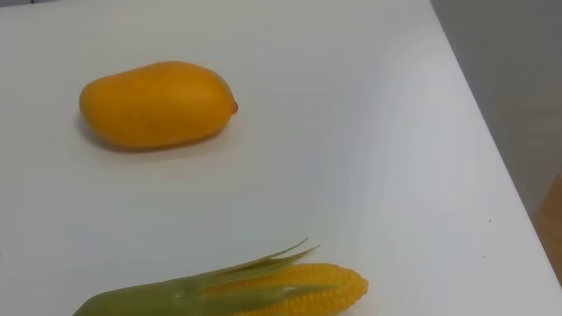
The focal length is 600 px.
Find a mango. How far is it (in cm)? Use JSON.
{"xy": [158, 103], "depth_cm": 44.6}
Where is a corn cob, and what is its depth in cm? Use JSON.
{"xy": [208, 312], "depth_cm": 36.4}
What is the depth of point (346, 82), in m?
0.53
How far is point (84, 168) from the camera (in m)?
0.48
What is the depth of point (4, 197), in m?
0.46
